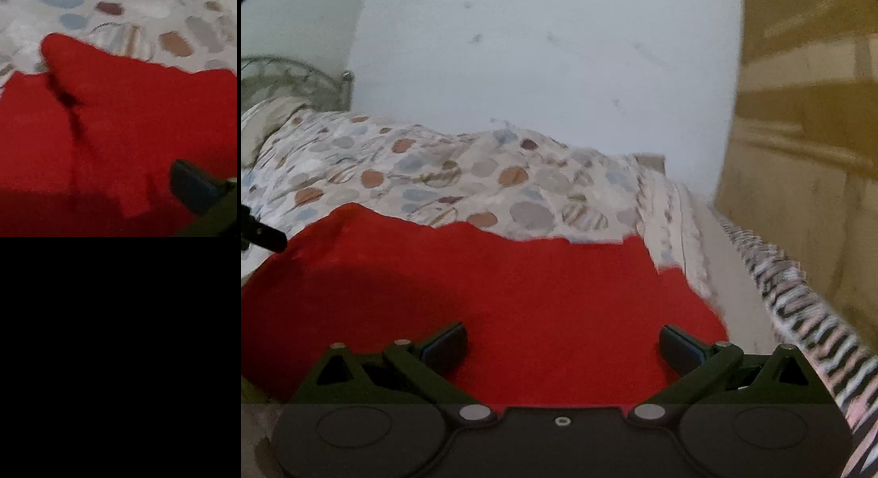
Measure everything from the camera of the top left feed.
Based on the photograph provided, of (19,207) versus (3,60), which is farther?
(3,60)

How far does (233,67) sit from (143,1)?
0.543ft

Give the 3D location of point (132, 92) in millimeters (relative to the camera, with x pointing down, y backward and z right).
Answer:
(-21, -278, 12)

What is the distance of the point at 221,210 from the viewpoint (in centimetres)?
8.7

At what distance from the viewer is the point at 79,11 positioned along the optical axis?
0.400 m

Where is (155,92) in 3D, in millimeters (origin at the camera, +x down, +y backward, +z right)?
(-22, -282, 32)

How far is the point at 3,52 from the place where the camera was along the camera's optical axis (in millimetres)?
305

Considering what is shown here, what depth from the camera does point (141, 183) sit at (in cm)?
22.1

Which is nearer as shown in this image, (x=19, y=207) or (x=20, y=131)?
(x=19, y=207)

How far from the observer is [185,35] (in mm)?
434

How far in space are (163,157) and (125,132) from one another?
3.5 cm

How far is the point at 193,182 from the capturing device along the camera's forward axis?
127mm

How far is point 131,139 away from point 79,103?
0.049m

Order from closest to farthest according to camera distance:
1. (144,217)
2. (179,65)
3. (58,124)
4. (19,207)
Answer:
(19,207) < (144,217) < (58,124) < (179,65)

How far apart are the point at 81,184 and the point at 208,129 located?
0.127 m

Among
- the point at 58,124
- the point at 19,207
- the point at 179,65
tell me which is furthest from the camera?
the point at 179,65

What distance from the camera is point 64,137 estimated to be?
226mm

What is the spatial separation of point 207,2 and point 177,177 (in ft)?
1.645

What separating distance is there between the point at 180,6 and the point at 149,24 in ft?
0.321

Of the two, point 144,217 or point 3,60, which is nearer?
point 144,217

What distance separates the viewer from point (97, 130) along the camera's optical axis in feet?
0.789

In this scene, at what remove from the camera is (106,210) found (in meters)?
0.199

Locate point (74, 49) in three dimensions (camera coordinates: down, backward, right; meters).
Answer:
(-0.064, -0.297, -0.041)
